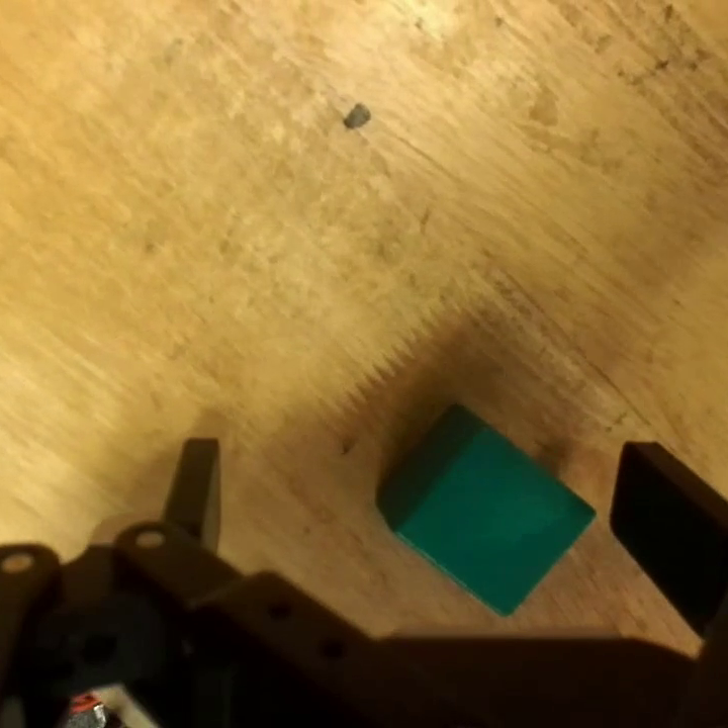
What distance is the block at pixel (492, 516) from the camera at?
Approximately 16.1 cm.
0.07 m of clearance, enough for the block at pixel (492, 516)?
yes
